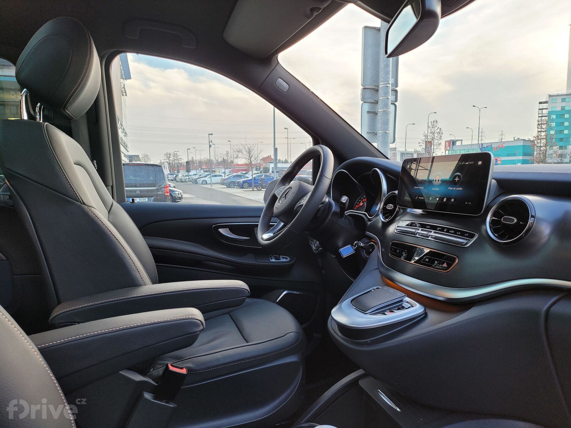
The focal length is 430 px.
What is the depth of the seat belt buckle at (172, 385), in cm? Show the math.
Edge pixels: (178, 366), (162, 401)
Real span: about 8.4 cm
Apparent span = sqrt((178 - 162)^2 + (401 - 366)^2) = 38 px
Depth = focal length * real span / apparent span = 430 * 8.4 / 38 = 95.1 cm
